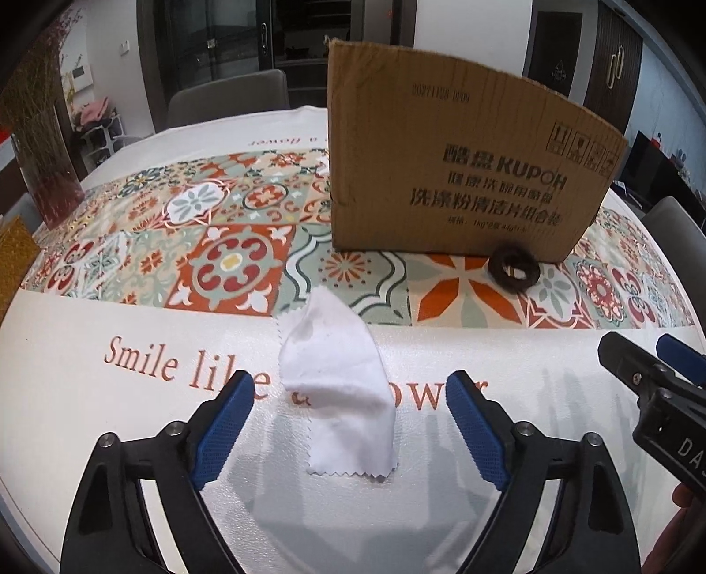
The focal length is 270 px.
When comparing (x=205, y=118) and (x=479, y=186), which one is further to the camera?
(x=205, y=118)

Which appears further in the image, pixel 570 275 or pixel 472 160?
pixel 570 275

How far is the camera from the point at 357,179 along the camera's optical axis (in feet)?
0.517

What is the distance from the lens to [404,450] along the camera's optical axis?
0.412 ft

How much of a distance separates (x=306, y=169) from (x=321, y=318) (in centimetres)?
23.0

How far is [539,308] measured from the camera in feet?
0.603

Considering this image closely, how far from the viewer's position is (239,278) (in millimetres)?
195

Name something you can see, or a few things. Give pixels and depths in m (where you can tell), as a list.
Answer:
- woven box [13,261]
- crumpled white cloth [340,389]: 0.127 m
- hair tie [514,270]

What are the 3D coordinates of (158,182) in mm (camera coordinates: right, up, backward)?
(-298, 184, -316)

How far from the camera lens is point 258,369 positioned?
15.2cm

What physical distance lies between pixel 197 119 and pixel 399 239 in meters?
0.742

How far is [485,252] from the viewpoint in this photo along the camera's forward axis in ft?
0.684

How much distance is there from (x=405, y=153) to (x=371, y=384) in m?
0.131

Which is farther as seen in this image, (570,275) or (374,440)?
(570,275)

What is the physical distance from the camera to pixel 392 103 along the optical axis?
11.6cm

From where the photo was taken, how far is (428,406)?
140mm

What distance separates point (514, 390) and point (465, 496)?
2.92 inches

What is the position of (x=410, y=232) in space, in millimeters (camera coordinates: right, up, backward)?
(45, 50, -194)
